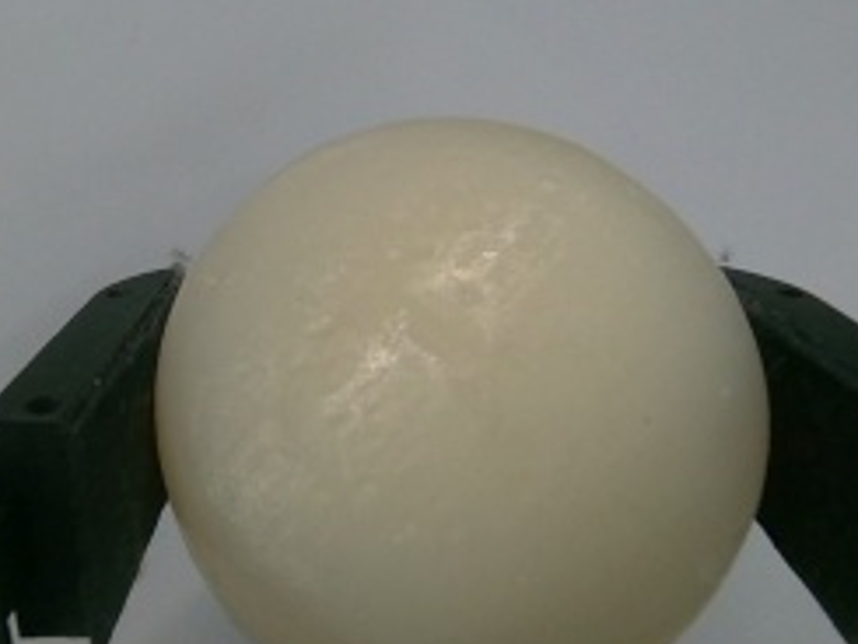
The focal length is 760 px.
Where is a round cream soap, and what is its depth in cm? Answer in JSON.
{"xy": [460, 404], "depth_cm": 6.8}
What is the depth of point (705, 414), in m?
0.071
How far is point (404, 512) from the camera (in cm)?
6.6
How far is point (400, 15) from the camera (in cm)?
23.1
